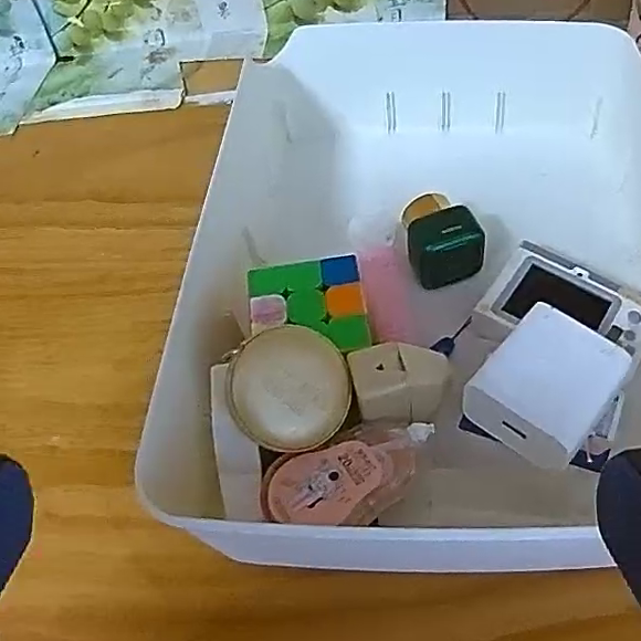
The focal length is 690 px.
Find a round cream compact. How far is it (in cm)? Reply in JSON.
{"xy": [290, 389], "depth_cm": 27.6}
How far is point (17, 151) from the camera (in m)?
0.52
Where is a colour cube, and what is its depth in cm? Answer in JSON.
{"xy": [314, 295], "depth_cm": 32.1}
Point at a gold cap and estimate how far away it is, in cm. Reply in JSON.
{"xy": [422, 208], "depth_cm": 37.9}
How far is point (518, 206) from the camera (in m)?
0.41
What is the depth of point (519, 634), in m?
0.26
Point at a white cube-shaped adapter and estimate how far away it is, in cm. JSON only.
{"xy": [546, 381], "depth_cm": 26.8}
